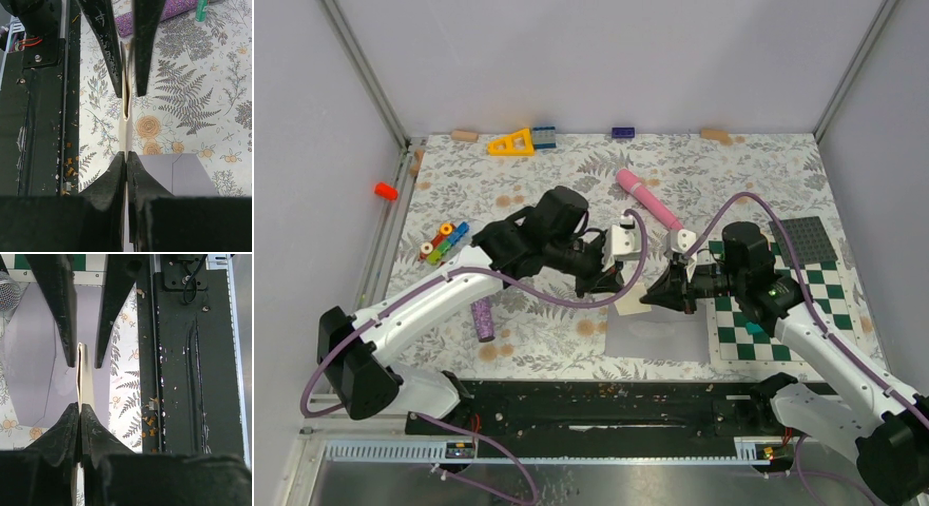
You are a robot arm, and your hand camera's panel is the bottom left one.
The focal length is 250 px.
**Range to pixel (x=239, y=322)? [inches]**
16.7 in

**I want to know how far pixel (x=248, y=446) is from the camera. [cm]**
40.4 cm

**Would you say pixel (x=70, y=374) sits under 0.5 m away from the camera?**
Yep

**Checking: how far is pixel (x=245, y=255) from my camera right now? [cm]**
44.2 cm

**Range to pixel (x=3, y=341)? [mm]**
339 mm

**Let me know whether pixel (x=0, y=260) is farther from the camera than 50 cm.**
Nope

